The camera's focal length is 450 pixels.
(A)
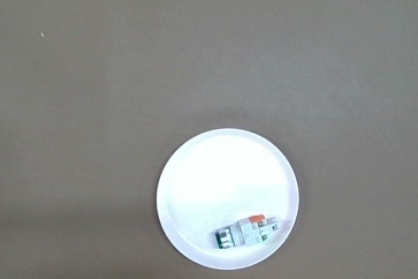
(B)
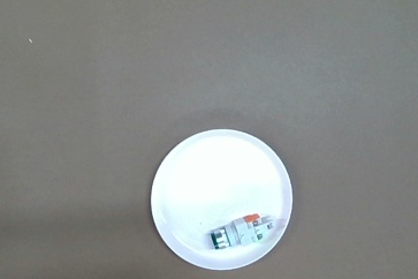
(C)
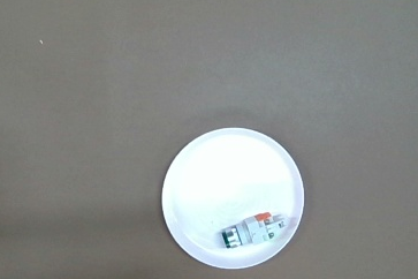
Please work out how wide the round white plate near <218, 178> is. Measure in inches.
7.3
